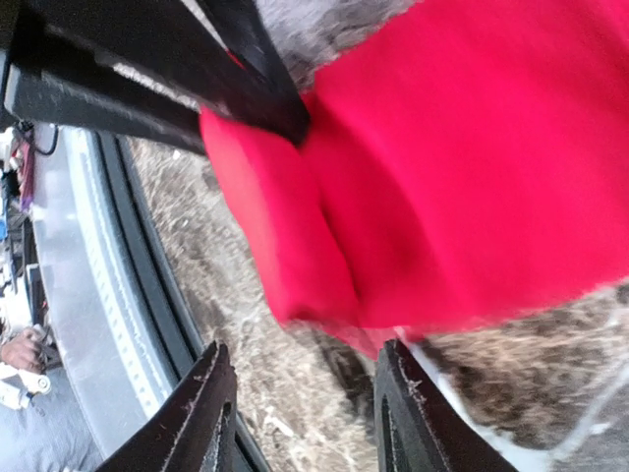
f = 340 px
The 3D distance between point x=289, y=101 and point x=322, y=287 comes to 5.2 cm.
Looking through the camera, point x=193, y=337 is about 15.7 cm away.
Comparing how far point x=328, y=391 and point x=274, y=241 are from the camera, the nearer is point x=274, y=241.
